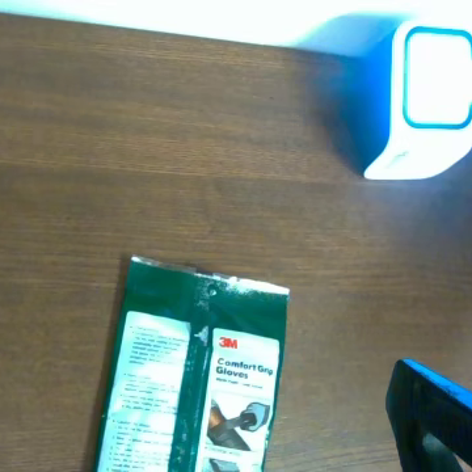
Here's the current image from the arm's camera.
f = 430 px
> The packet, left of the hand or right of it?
Right.
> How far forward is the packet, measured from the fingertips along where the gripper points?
~0.194 metres.
